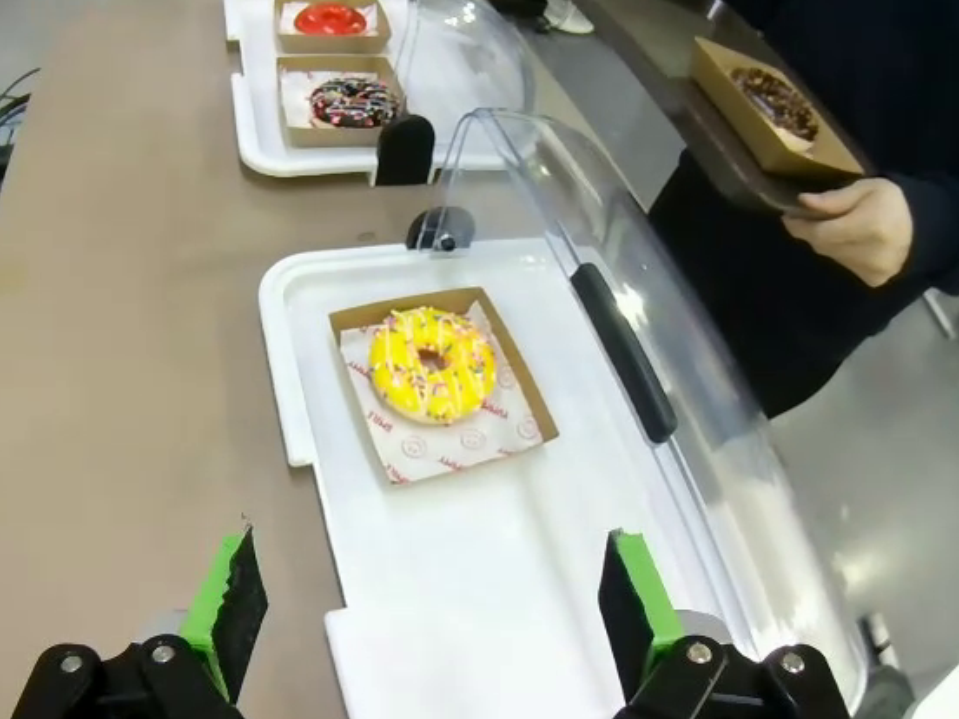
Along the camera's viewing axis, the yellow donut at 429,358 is 46.0 centimetres out.
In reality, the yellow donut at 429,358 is 9.0 centimetres wide.
